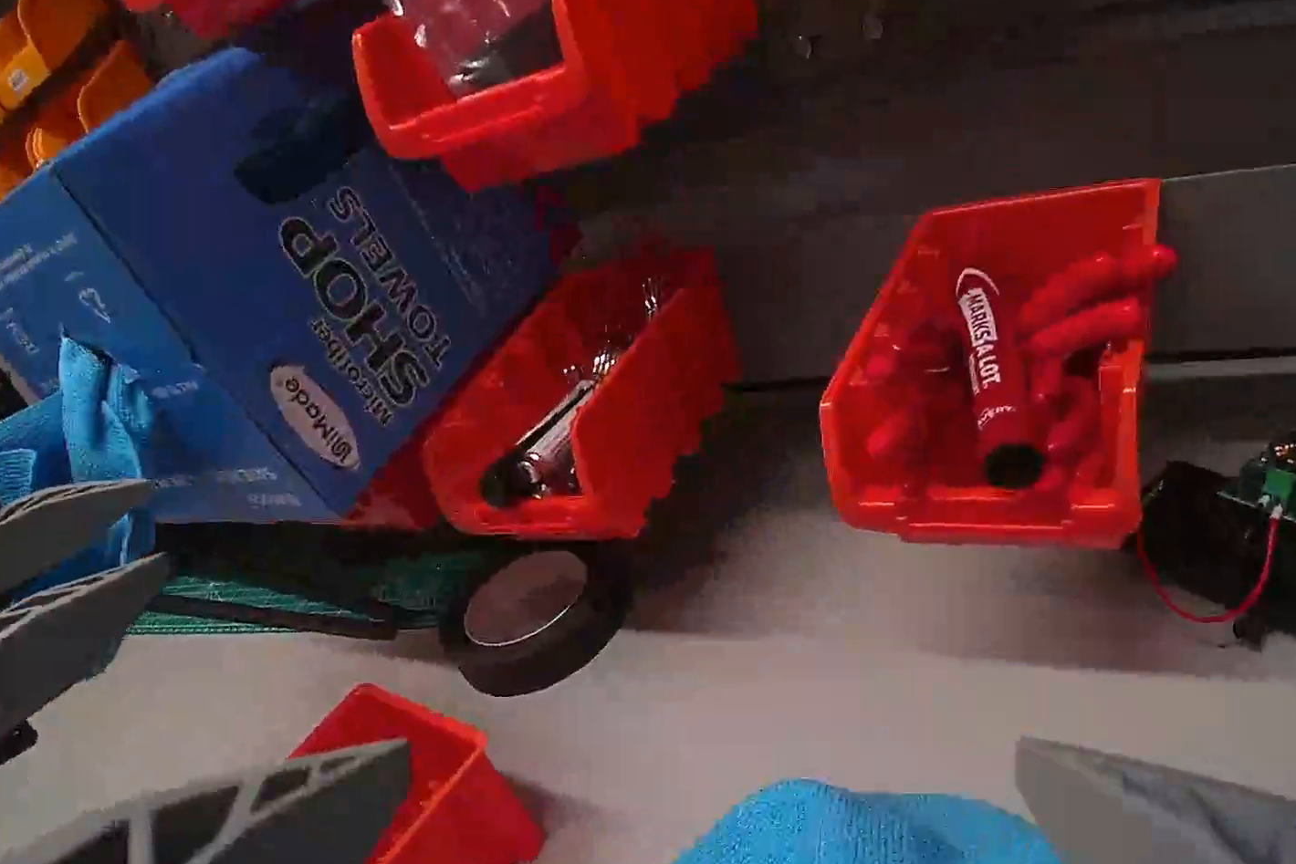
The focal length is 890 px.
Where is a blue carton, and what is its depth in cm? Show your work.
Pixel: (302, 286)
Edges: (103, 128), (416, 429)
Size in the image = √((416 - 103)² + (429 - 128)²) = 434 px
Physical size ≈ 17.9 cm
Depth = focal length · physical size / size in the image = 890 · 17.9 / 434 = 36.7 cm
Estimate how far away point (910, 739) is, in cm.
37.5
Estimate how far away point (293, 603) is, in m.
0.663
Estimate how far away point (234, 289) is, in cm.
34.3
